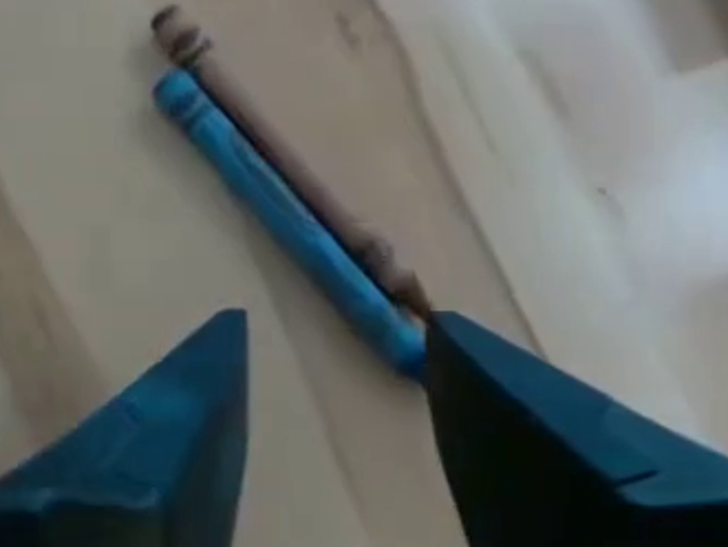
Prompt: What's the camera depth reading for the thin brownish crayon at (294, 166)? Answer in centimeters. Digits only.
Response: 16

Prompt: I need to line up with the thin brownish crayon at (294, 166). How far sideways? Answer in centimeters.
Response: 1 to the left

